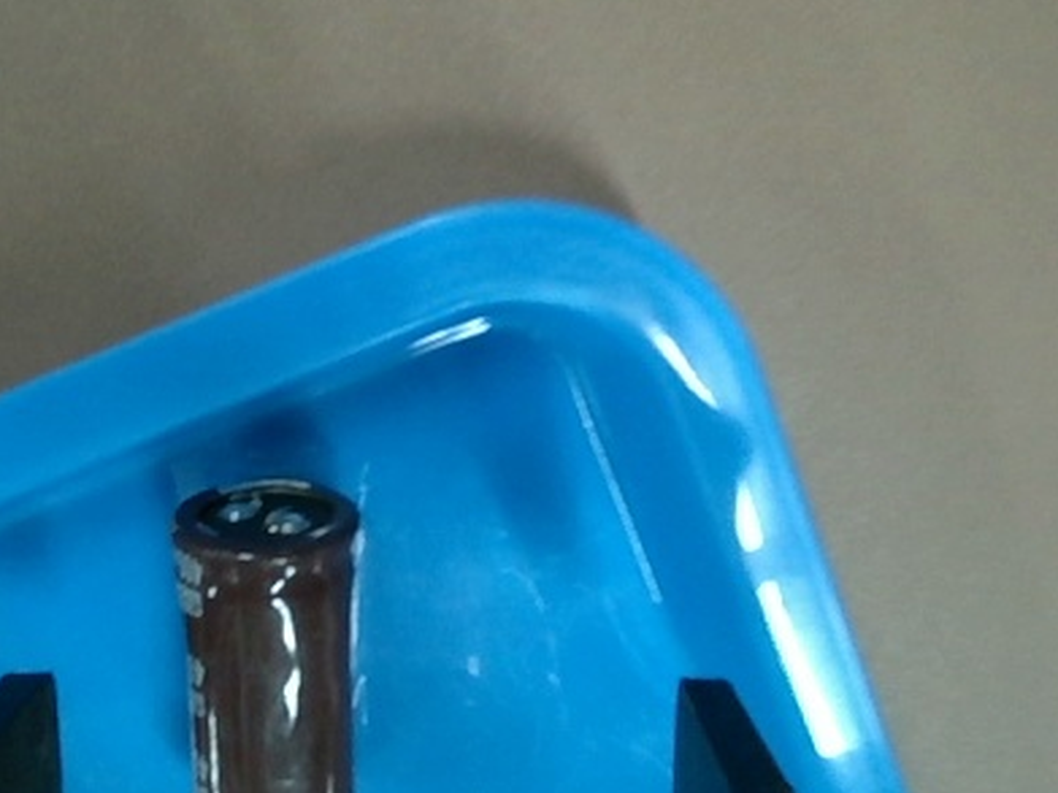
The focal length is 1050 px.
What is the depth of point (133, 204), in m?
0.170
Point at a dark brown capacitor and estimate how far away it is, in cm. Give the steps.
Location: (266, 545)
Edges: (190, 691), (350, 691)
Apparent size = 350 - 190 = 160 px
Actual size ~ 2.4 cm
Depth = focal length * actual size / apparent size = 1050 * 2.4 / 160 = 15.8 cm
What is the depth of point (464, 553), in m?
0.183
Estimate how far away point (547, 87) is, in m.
0.168
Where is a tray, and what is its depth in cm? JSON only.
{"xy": [529, 393], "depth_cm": 17.5}
